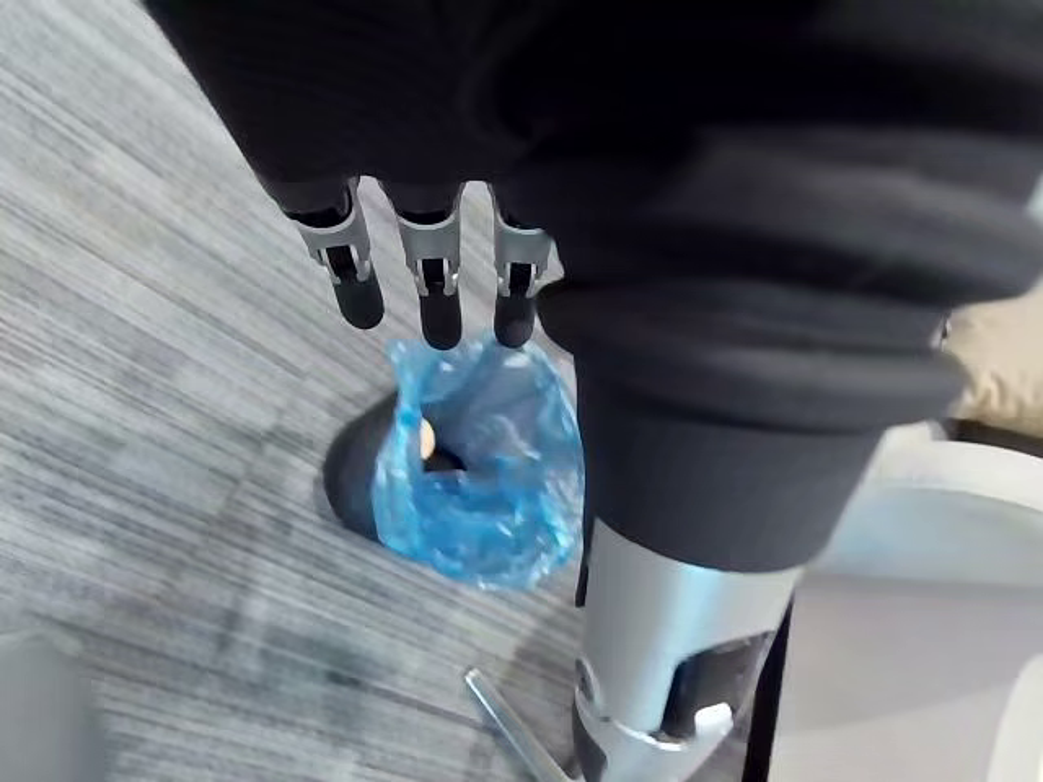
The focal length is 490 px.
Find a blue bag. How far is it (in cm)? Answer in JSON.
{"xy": [491, 424], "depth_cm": 60.9}
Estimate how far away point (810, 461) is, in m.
0.059
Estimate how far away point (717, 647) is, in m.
0.077
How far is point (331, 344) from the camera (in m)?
0.628
